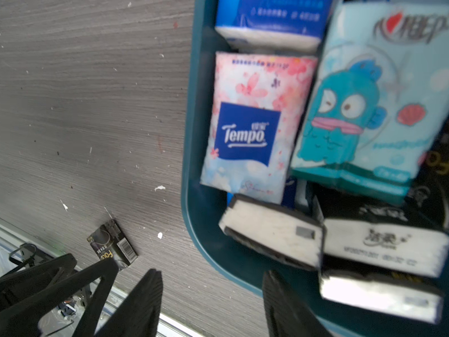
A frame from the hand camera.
**So is the blue packet located at (x=271, y=23) left of the fingers, or right of them? Reply in plain English.**
For the blue packet located at (x=271, y=23), it's right.

**So is the pink-white Tempo packet located at (x=250, y=128) left of the fingers, or right of them? Reply in plain English.**
For the pink-white Tempo packet located at (x=250, y=128), it's right.

**So is the light teal packet located at (x=378, y=102) left of the fingers, or right of them? Reply in plain English.**
For the light teal packet located at (x=378, y=102), it's right.

**How far must the end effector move forward until its tips are level with the blue packet located at (x=271, y=23)? Reply in plain English.**
4.2 cm in the pointing direction.

